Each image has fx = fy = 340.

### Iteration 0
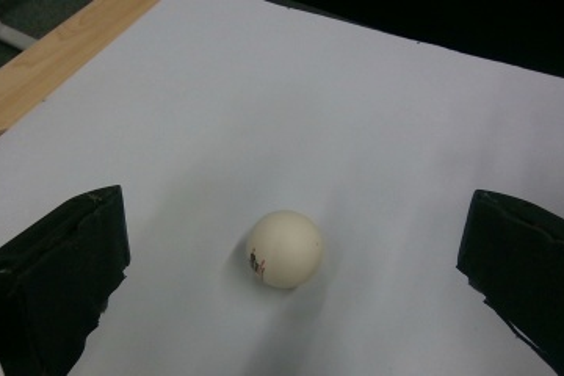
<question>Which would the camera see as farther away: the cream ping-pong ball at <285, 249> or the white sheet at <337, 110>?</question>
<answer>white sheet</answer>
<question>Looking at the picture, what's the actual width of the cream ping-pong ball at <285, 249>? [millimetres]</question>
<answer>39</answer>

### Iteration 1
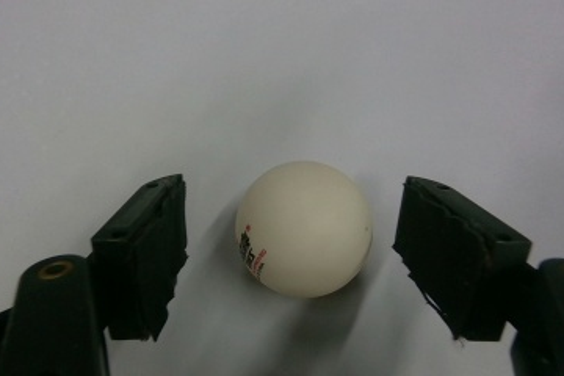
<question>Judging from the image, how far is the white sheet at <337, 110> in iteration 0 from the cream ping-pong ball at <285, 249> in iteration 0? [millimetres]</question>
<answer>137</answer>
